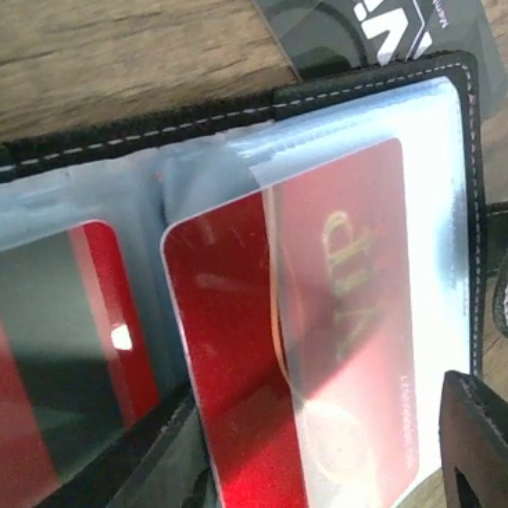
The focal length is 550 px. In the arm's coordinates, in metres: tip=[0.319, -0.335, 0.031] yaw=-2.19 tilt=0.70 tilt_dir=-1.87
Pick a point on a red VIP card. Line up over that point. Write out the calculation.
Red VIP card: at (294, 331)
Going straight down, the gripper lands at: (309, 393)
Error right in the image ≈ -0.003 m
Error up in the image ≈ 0.013 m
Image right, in the arm's axes = (cos(yaw), sin(yaw)) = (cos(-2.19), sin(-2.19)) = (-0.580, -0.814)
Image up, in the arm's axes = (-sin(yaw), cos(yaw)) = (0.814, -0.580)
Move = error right × image right + error up × image up = -0.003 × (-0.580, -0.814) + 0.013 × (0.814, -0.580) = (0.012, -0.005) m
Goal = tip + move = (0.319, -0.335) + (0.012, -0.005) = (0.331, -0.340) m
Distance to move = √(0.012² + (-0.005)²) = 0.013 m
Lined up before the move (within 0.02 m)? 0.013 < 0.02, so yes
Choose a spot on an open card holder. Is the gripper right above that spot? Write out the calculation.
Open card holder: at (156, 133)
Going straight down, the gripper lands at: (309, 393)
Error right in the image ≈ -0.021 m
Error up in the image ≈ 0.047 m
Image right, in the arm's axes = (cos(yaw), sin(yaw)) = (cos(-2.19), sin(-2.19)) = (-0.580, -0.814)
Image up, in the arm's axes = (-sin(yaw), cos(yaw)) = (0.814, -0.580)
Move = error right × image right + error up × image up = -0.021 × (-0.580, -0.814) + 0.047 × (0.814, -0.580) = (0.050, -0.010) m
Goal = tip + move = (0.319, -0.335) + (0.050, -0.010) = (0.369, -0.345) m
Distance to move = √(0.050² + (-0.010)²) = 0.051 m
Lined up (within 0.02 m)? 0.051 ≥ 0.02, so no
